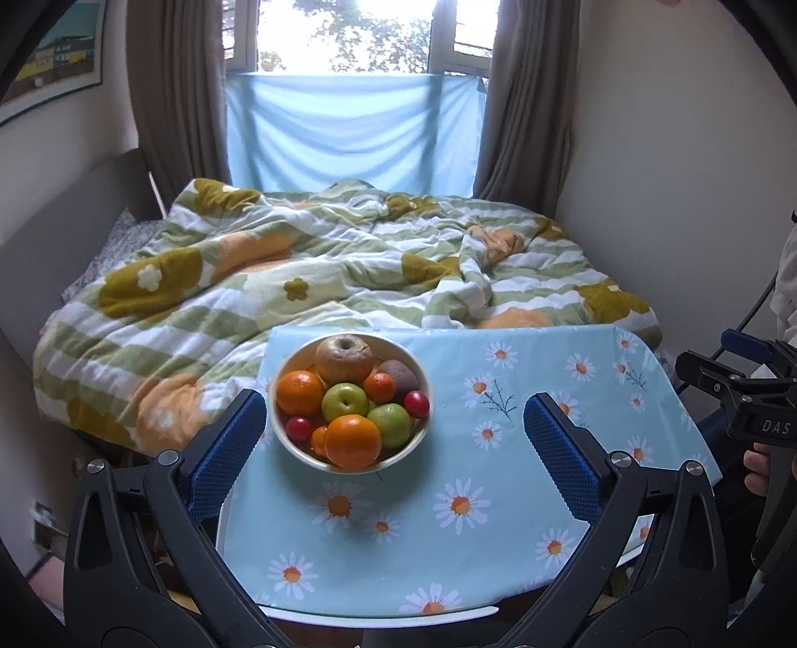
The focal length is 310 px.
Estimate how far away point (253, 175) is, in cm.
138.4
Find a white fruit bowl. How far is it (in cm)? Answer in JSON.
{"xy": [352, 471], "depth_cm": 27.4}
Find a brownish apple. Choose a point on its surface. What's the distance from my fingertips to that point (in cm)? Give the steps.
Where the fingertips would meet: pixel (395, 385), depth ≈ 13.1 cm
Brownish apple: pixel (344, 358), depth ≈ 34.7 cm
Ahead = object depth − fingertip depth = 34.7 − 13.1 = 21.6 cm
Right of the fingertips ≈ -5.9 cm
Down from the fingertips ≈ 2.6 cm
Total distance = √(ahead² + right² + down²) = √(21.6² + (-5.9)² + 2.6²) = 22.5 cm
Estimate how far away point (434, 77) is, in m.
1.191
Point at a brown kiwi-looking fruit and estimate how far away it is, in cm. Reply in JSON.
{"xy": [400, 374], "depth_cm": 36.5}
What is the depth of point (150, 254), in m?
0.739
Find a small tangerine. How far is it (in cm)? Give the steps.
Location: (379, 388)
Edges: (373, 373), (387, 402)
Apparent span = √((387 − 373)² + (402 − 373)²) = 32 px
Actual span ≈ 3.6 cm
Distance = focal length × actual span / apparent span = 310 × 3.6 / 32 = 34.9 cm
